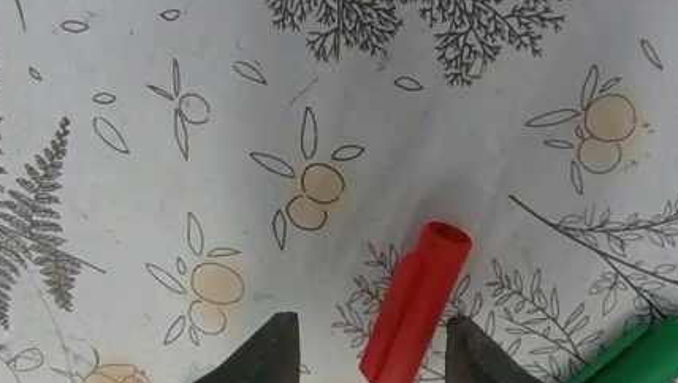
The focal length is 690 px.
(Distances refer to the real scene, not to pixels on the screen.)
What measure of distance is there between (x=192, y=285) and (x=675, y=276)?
11.0 centimetres

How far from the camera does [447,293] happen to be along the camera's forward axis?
0.146m

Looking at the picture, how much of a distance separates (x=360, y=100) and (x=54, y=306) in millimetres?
94

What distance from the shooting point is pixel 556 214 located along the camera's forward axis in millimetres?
145

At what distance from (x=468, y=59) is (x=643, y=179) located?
0.044 metres

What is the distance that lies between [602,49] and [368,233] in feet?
0.201

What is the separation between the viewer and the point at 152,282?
0.167m

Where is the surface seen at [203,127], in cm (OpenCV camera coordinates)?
(-2.9, -1.4, 15.2)

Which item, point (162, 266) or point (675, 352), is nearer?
point (675, 352)

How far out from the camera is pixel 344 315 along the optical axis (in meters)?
0.161

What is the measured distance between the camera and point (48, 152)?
6.30 inches

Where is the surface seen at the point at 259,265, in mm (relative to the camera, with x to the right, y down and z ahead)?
(-18, 17, 160)

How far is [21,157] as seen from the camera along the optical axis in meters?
0.162

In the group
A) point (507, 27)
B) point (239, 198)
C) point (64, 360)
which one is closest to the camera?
point (507, 27)

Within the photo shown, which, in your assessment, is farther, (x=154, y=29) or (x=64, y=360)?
(x=64, y=360)

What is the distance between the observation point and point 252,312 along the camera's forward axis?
0.165 metres

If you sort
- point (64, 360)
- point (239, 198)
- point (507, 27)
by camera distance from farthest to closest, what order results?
1. point (64, 360)
2. point (239, 198)
3. point (507, 27)

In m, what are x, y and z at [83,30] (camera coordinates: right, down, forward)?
(-0.053, -0.033, 0.149)

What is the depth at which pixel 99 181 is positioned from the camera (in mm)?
160

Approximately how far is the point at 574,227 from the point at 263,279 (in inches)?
2.80

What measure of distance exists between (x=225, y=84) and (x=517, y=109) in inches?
2.39

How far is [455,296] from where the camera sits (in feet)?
0.507

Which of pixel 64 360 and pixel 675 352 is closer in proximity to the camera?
pixel 675 352
